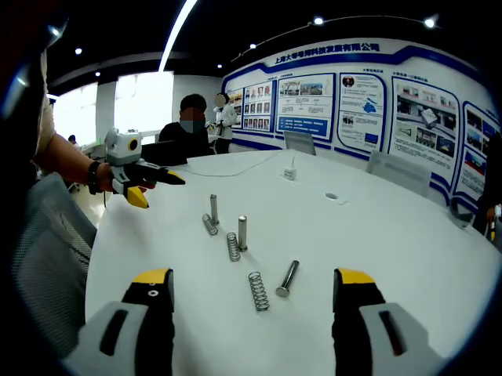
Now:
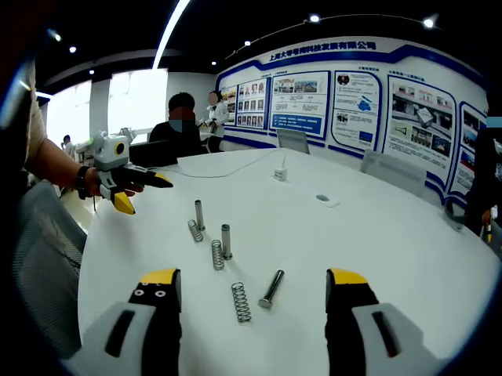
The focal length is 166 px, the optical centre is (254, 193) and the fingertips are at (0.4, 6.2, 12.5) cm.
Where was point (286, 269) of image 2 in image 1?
[300, 259]
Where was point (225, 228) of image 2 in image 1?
[242, 220]
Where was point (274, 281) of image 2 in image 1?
[290, 271]
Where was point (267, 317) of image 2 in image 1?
[284, 305]
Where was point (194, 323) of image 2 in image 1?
[208, 314]
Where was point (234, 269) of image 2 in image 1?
[250, 260]
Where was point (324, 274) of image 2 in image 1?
[332, 273]
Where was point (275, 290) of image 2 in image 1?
[292, 279]
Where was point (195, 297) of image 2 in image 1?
[211, 288]
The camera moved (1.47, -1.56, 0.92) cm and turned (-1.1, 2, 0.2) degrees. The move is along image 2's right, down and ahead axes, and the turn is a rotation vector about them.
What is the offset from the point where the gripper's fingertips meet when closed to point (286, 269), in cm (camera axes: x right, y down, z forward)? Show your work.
Same point in image 1: (300, 259)
Lens distortion: too large to triangulate
Depth by eye ~ 22.0 cm
Right of the camera ~ 4.7 cm
Down from the camera ~ 10.9 cm
Offset = (right, down, depth) - fingertips = (4.7, 10.9, 22.0) - (0.4, 6.2, 12.5) = (4.3, 4.7, 9.5) cm
Between the fingers? no
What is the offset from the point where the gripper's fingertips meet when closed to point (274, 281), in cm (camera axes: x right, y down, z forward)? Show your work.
Same point in image 1: (290, 271)
Lens distortion: too large to triangulate
Depth by eye ~ 19.1 cm
Right of the camera ~ 2.6 cm
Down from the camera ~ 11.3 cm
Offset = (right, down, depth) - fingertips = (2.6, 11.3, 19.1) - (0.4, 6.2, 12.5) = (2.2, 5.1, 6.6) cm
Between the fingers? no
